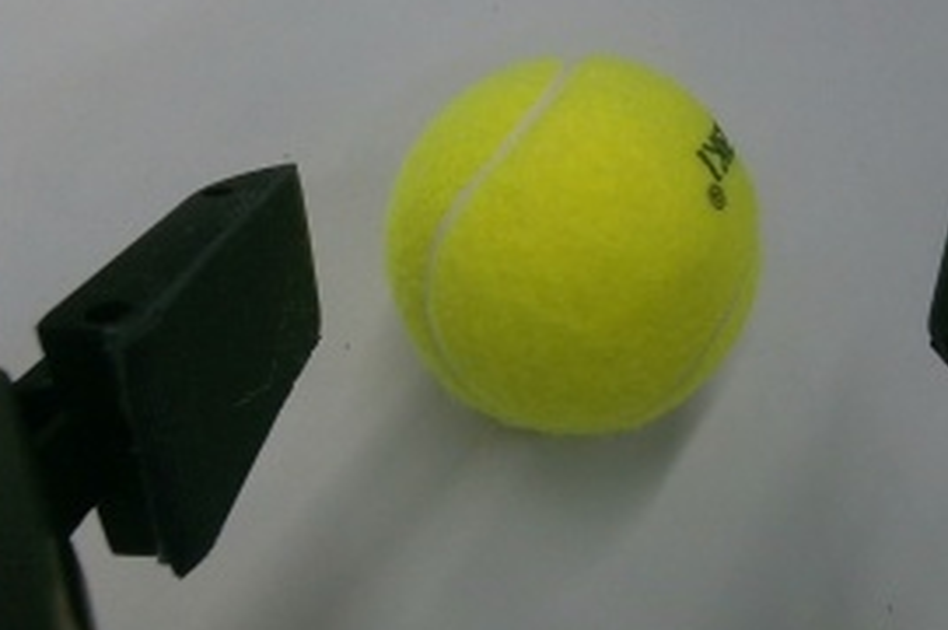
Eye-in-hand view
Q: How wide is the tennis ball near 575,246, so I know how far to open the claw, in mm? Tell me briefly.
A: From the image, the width of the tennis ball near 575,246 is estimated at 60 mm.
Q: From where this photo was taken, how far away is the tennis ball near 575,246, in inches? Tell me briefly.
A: The depth of the tennis ball near 575,246 is 4.2 in.
